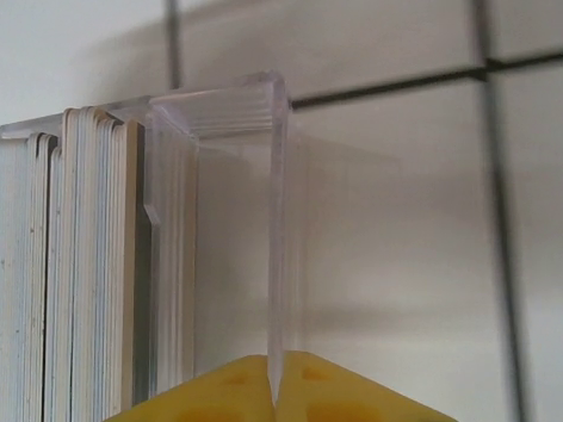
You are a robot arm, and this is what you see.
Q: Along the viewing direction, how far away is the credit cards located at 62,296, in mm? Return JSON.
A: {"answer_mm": 116}
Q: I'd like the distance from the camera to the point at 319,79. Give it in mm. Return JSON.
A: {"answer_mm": 145}
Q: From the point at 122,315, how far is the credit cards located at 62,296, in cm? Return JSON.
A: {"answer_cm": 1.7}
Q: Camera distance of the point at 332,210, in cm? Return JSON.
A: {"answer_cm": 14.3}
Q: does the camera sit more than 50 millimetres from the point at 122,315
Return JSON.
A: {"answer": true}
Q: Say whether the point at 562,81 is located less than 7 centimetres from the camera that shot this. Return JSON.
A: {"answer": false}
